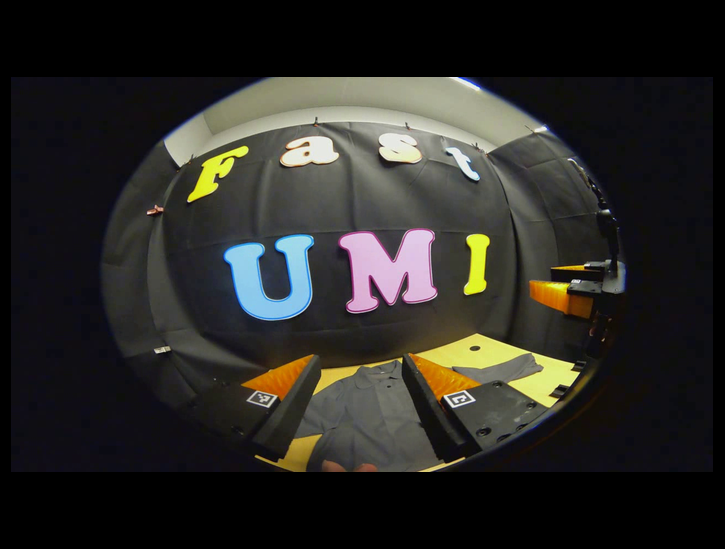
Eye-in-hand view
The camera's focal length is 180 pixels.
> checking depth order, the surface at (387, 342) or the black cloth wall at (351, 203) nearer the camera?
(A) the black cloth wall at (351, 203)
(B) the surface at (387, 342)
A
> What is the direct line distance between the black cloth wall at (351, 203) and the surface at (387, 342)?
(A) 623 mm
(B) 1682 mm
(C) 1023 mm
A
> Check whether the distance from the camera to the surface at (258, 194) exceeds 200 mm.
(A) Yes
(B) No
A
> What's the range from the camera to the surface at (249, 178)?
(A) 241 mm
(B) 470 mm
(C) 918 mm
B
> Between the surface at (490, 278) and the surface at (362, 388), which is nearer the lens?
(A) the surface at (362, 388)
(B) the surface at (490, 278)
A
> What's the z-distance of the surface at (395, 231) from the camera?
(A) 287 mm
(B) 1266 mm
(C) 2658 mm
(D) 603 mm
D
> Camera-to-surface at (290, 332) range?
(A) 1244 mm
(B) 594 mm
B
